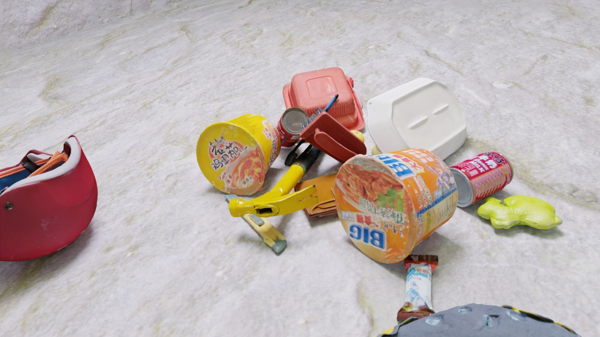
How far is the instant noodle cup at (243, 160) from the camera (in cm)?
79.4
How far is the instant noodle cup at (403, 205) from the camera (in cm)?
60.1
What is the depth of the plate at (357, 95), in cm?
106.4
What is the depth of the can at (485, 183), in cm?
68.1
